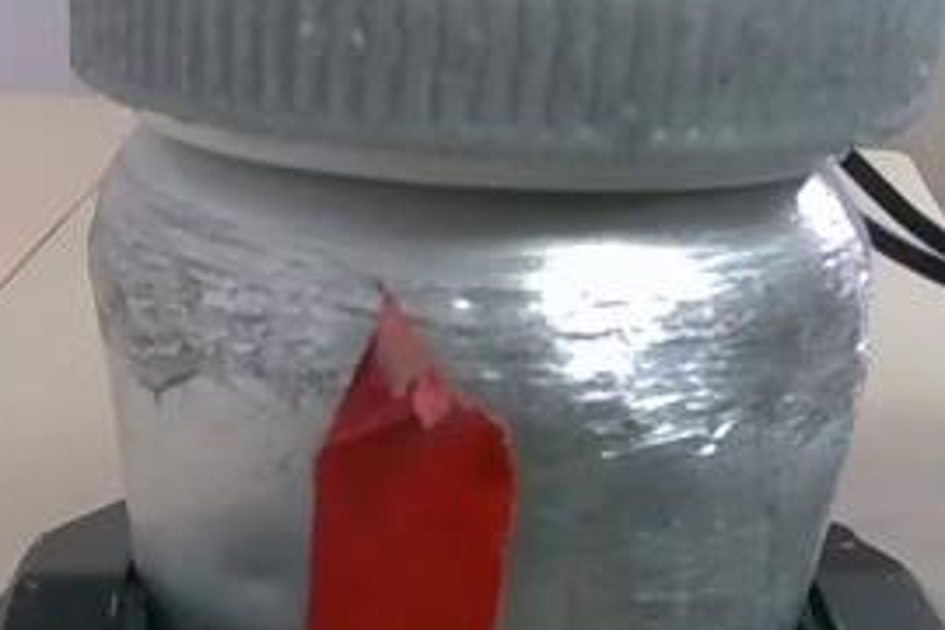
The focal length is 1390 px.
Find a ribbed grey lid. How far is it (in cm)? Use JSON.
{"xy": [516, 29], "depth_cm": 5.8}
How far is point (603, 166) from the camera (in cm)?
6.0
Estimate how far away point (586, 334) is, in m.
0.062
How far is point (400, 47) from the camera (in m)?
0.059
